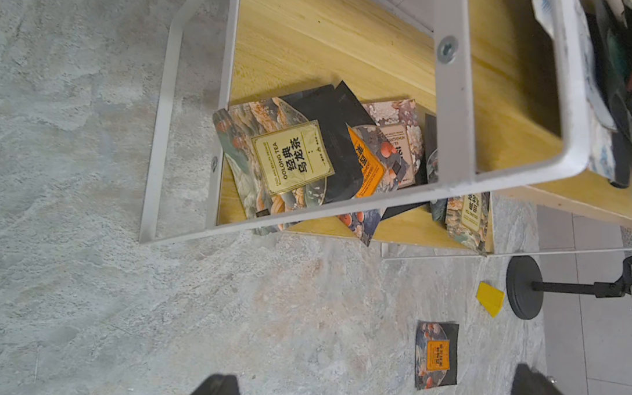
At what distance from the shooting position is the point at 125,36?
1.224ft

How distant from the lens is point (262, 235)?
42.3 cm

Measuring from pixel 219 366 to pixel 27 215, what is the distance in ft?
0.627

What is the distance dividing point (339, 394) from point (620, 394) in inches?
22.49

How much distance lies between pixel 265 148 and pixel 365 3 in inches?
6.25

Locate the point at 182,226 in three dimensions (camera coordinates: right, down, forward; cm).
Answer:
(-11.7, 2.3, 38.2)

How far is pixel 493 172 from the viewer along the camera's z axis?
0.291 feet

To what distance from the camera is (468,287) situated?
1.967 feet

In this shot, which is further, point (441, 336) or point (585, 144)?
point (441, 336)

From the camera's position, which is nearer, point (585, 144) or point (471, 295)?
point (585, 144)

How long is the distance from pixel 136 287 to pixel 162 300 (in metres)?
0.023

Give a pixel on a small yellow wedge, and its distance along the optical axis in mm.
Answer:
(491, 298), 619 mm

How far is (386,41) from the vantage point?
325 mm

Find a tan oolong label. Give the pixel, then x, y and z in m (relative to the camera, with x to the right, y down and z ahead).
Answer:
[291, 161], at (-0.014, -0.022, 0.255)

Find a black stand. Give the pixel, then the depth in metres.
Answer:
(524, 288), 0.661 metres

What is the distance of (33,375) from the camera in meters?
0.320

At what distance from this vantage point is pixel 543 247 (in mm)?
767

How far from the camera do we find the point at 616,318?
663 mm

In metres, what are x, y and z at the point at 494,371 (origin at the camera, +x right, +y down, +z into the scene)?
(0.291, 0.262, 0.612)
